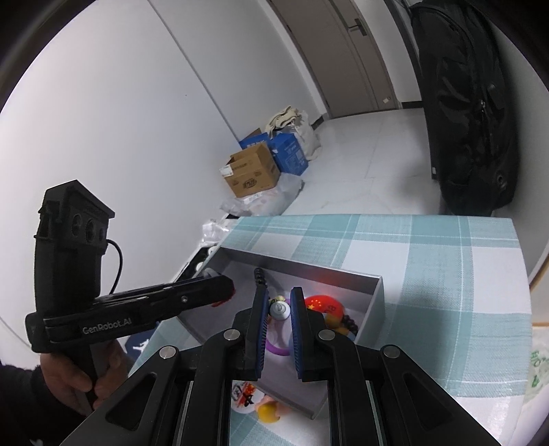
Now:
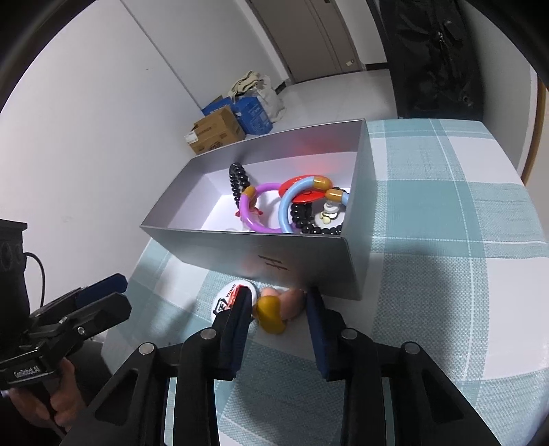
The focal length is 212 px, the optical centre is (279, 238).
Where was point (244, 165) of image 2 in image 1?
[267, 270]
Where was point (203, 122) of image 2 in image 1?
[239, 156]
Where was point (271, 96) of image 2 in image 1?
[308, 133]
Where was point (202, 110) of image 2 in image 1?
[240, 142]
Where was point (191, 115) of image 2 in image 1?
[228, 144]
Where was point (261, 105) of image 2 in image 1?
[298, 142]
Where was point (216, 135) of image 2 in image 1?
[251, 172]
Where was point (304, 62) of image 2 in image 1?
[342, 97]
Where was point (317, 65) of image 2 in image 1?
[354, 101]
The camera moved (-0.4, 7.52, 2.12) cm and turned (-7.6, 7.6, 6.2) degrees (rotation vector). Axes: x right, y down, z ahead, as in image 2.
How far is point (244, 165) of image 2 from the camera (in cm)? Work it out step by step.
Match in image 1: (267, 270)
Lens distortion: small
With the camera's turn undone = (267, 270) rotated by (7.6, -7.6, -6.2) degrees = (241, 245)
Shift in y = 245 - 165 = 80 px
Pixels from centre = 245 - 238 = 7 px
Depth = (focal length × move down - pixels from centre × move ahead) / shift = (212 × 7.52 - 7 × 2.12) / 80 = (1594.24 - 14.84) / 80 = 1579.4 / 80 = 19.7 cm
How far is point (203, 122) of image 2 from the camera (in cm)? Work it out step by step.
Match in image 1: (239, 156)
Lens distortion: too large to triangulate
Depth ≈ 101.8 cm
